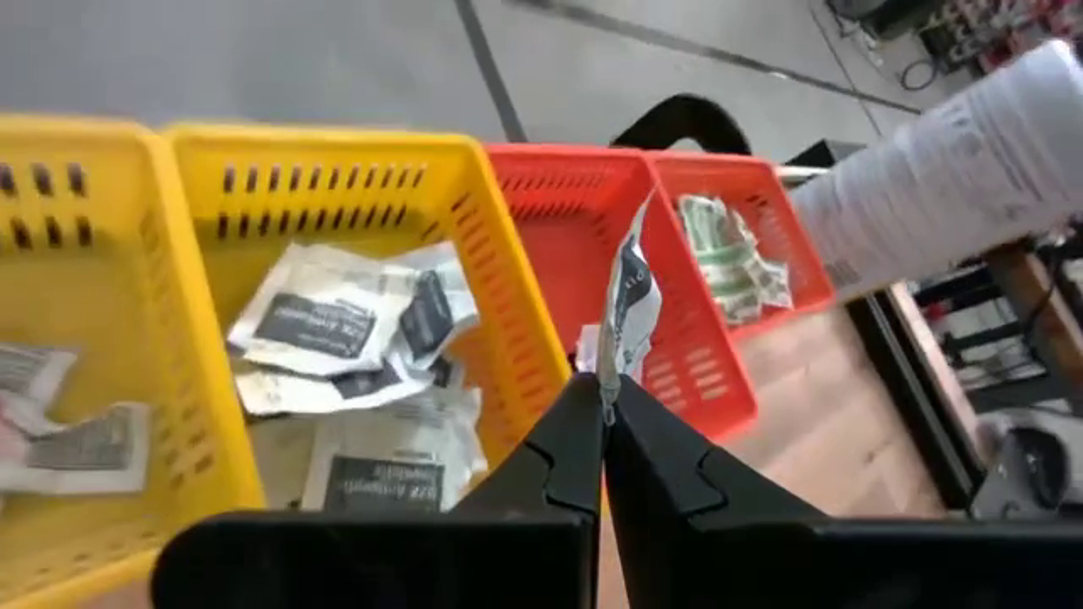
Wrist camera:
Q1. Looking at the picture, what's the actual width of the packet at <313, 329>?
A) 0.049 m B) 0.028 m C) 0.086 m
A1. A

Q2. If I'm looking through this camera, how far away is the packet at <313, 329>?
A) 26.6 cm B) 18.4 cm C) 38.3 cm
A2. B

